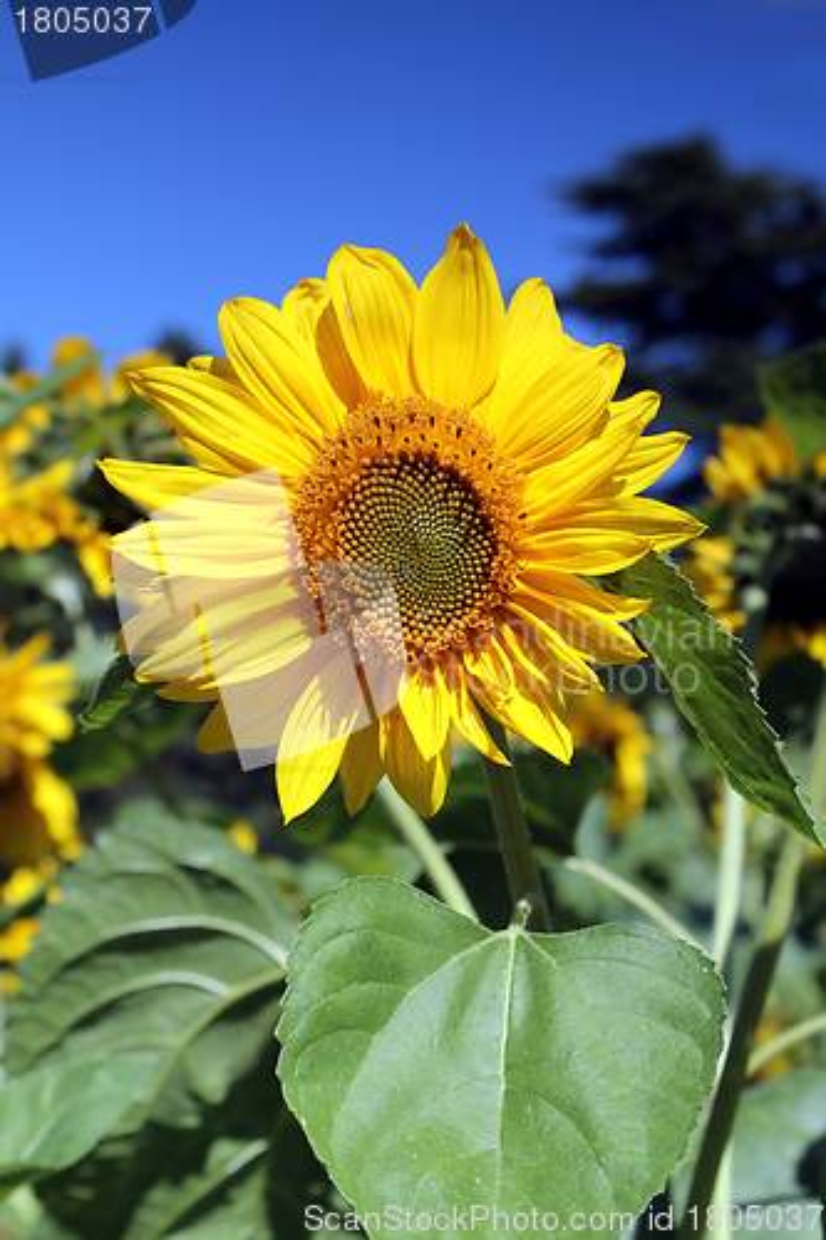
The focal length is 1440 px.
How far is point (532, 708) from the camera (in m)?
0.367
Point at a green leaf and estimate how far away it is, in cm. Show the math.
Position in the image: (715, 690)
Endpoints: (638, 561), (822, 844)
Size in the image = sqrt((822 - 638)**2 + (844 - 561)**2) = 338 px
True size ~ 8.2 cm
Depth = focal length * true size / size in the image = 1440 * 8.2 / 338 = 34.9 cm
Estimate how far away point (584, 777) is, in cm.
46.9
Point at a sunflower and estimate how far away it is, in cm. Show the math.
Position in the image: (400, 509)
Endpoints: (202, 747), (569, 341)
Size in the image = sqrt((569 - 202)**2 + (747 - 341)**2) = 547 px
True size ~ 14.3 cm
Depth = focal length * true size / size in the image = 1440 * 14.3 / 547 = 37.6 cm
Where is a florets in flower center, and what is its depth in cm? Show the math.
Position in the image: (415, 514)
Endpoints: (353, 410), (484, 628)
Size in the image = sqrt((484 - 353)**2 + (628 - 410)**2) = 254 px
True size ~ 6.9 cm
Depth = focal length * true size / size in the image = 1440 * 6.9 / 254 = 39.1 cm
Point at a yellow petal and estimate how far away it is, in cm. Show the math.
Position in the image: (460, 323)
Endpoints: (452, 405), (467, 226)
Size in the image = sqrt((467 - 452)**2 + (405 - 226)**2) = 180 px
True size ~ 4.6 cm
Depth = focal length * true size / size in the image = 1440 * 4.6 / 180 = 36.8 cm
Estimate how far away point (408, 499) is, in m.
0.405
